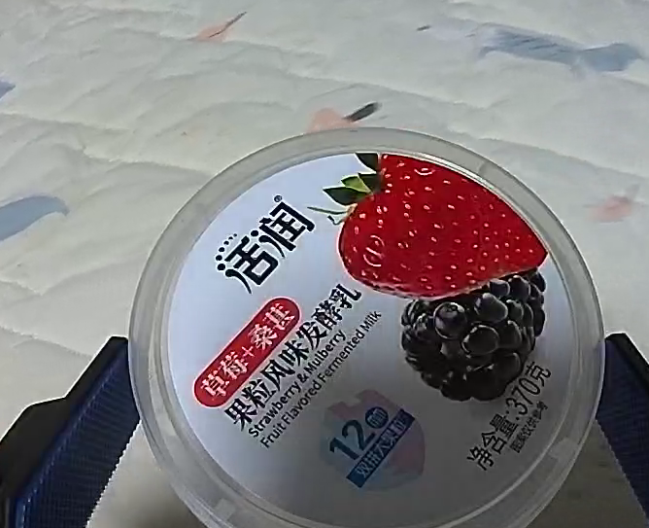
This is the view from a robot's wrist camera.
1. Please estimate how far point (59,81) lies from point (307,280). (Unit: m)
0.204 m
2. Measure the straight-line distance from point (387,342) to point (296,461). (Unit: m)
0.026 m
3. How far back from the lens is point (482,31) in m?
0.265 m
4. What's the camera's distance to point (307,280) in m?
0.109 m
5. How far does point (59,81) lie from the point of view of this shot in m?
0.250 m
6. Less than 0.05 m between the lens and point (387,342)? Yes or no?
no
7. In three-dimensional space, how far apart are point (600,445) and point (482,31) in m?
0.197 m
8. Where along the depth axis is point (91,277), counting from the camera in m?
0.197 m
